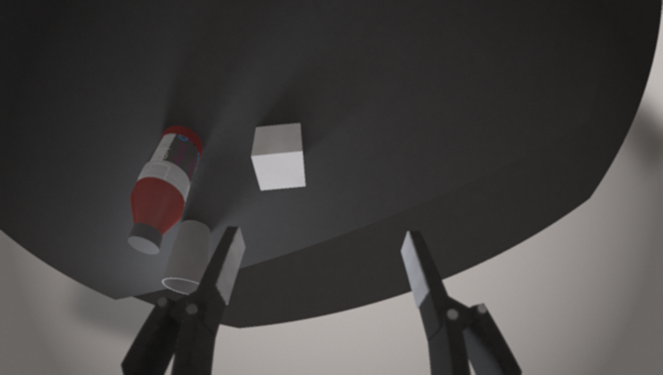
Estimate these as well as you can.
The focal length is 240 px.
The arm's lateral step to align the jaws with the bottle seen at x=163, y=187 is 0.136 m to the left.
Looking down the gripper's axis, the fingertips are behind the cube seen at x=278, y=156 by 0.106 m.
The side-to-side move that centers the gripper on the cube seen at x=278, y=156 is 0.043 m to the left.
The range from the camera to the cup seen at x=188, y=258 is 0.291 m.
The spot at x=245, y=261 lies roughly 0.404 m from the fingertips.
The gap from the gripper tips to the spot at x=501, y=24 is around 0.280 m.
